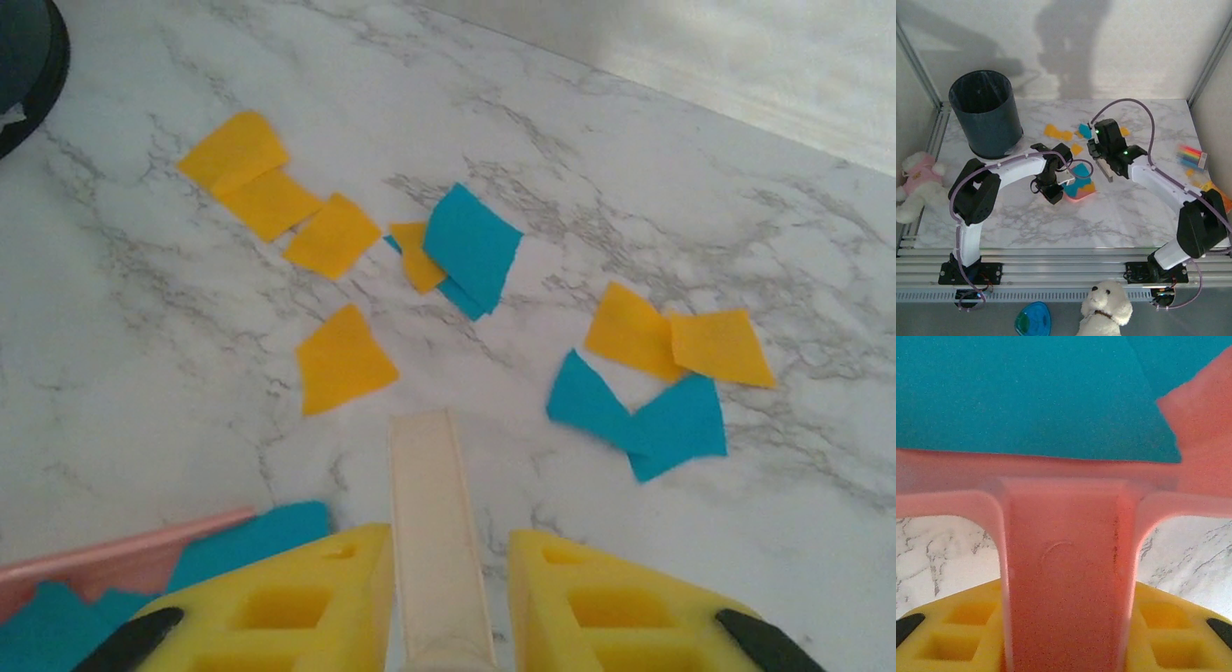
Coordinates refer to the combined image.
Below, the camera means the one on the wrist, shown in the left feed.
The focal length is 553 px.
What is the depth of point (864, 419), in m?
0.323
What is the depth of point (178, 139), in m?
0.337
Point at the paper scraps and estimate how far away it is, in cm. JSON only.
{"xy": [343, 361], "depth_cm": 29.2}
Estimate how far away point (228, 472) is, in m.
0.262
